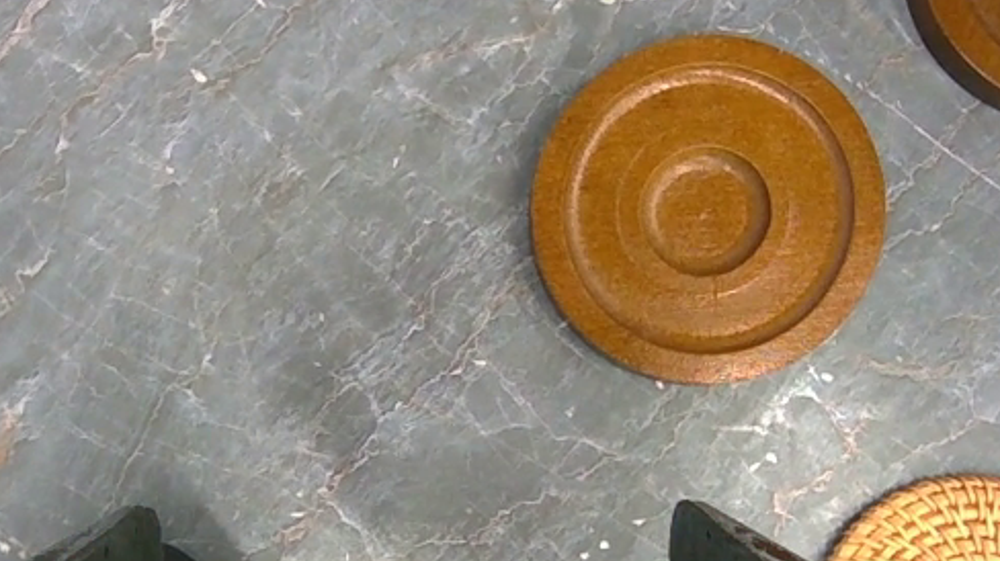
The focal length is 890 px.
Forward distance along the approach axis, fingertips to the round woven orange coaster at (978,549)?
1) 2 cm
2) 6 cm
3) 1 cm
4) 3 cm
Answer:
2
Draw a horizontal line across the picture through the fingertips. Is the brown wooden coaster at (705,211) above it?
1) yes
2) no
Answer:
1
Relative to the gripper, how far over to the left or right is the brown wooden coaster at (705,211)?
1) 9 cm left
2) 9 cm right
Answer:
2
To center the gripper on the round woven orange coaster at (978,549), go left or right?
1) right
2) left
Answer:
1
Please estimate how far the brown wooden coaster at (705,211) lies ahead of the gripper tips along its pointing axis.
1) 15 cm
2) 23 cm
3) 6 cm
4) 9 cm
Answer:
1
